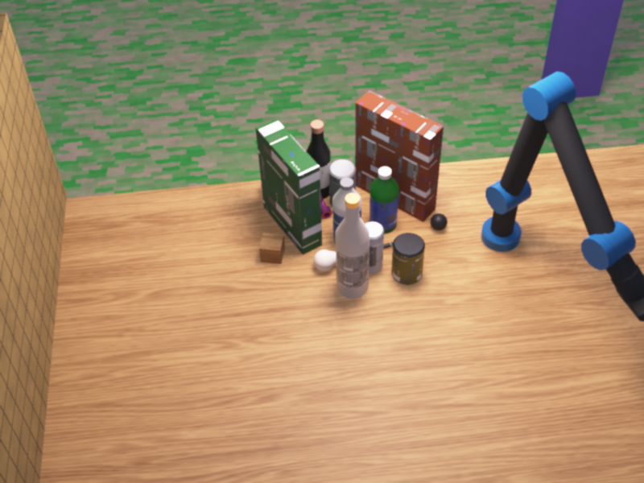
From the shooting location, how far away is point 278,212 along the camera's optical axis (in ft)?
7.638

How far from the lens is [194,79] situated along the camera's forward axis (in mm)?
4190

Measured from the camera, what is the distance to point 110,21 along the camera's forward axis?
4.481 metres

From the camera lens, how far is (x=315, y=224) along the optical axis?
2251 millimetres

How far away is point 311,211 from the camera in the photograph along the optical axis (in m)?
2.209

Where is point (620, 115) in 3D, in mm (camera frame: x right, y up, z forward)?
(1246, 526, 3971)

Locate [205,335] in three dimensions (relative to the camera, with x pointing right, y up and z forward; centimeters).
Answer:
(-26.4, -21.3, 215.9)

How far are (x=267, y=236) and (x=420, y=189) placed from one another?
38.5 cm

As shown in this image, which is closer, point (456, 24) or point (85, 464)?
point (85, 464)

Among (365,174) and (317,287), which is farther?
(365,174)

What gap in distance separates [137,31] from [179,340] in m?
2.626

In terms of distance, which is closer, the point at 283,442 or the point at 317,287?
the point at 283,442

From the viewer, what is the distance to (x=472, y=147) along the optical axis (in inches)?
152.25

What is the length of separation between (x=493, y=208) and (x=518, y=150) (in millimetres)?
207

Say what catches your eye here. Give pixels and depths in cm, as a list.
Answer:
- cube (272, 248): 225.6 cm
- bottle (352, 251): 208.8 cm

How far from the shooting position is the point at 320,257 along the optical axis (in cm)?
223.9

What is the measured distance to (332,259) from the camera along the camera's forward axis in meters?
2.245

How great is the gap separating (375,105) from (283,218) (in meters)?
0.352
